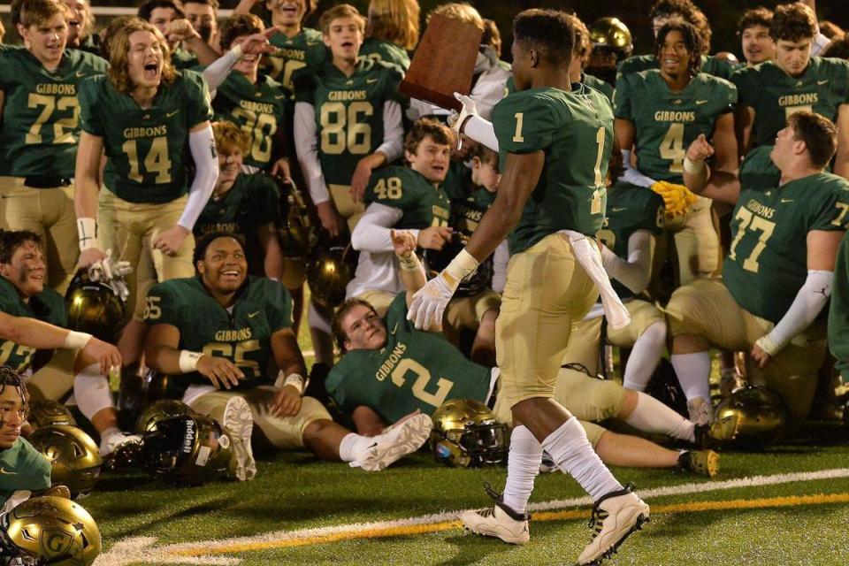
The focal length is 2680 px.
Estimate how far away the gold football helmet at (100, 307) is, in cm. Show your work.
Endpoints: (66, 293), (127, 316)
Physical span: about 27.6 cm
Apparent span = sqrt((127 - 66)^2 + (316 - 293)^2) = 65 px
Depth = focal length * physical span / apparent span = 2680 * 27.6 / 65 = 1138.0 cm
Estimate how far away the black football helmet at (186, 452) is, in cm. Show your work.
Endpoints: (141, 448), (230, 448)
Physical span: about 33.4 cm
Apparent span = 230 - 141 = 89 px
Depth = focal length * physical span / apparent span = 2680 * 33.4 / 89 = 1005.8 cm
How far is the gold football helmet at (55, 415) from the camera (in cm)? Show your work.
Endpoints: (28, 419), (72, 415)
Physical span: about 16.7 cm
Apparent span = sqrt((72 - 28)^2 + (419 - 415)^2) = 44 px
Depth = focal length * physical span / apparent span = 2680 * 16.7 / 44 = 1017.2 cm
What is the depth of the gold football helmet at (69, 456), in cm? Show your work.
Endpoints: (48, 425), (87, 494)
Physical span: about 27.5 cm
Apparent span = sqrt((87 - 48)^2 + (494 - 425)^2) = 79 px
Depth = focal length * physical span / apparent span = 2680 * 27.5 / 79 = 932.9 cm
